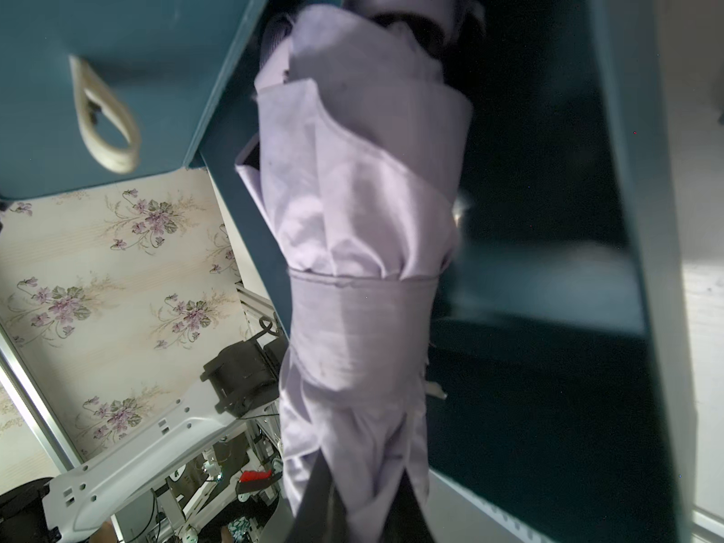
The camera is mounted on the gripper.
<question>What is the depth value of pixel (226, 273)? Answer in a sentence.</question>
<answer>I'd estimate 70.5 centimetres.</answer>
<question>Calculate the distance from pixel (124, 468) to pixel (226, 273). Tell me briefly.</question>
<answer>Around 42.1 centimetres.</answer>
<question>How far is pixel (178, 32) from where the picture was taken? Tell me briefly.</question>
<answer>8.2 centimetres, roughly.</answer>
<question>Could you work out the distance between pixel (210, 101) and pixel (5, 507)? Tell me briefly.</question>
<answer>Just about 46.1 centimetres.</answer>
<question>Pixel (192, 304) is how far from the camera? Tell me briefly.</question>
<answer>66.4 centimetres, roughly.</answer>
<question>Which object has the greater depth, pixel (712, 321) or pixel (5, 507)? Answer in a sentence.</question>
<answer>My answer is pixel (5, 507).</answer>
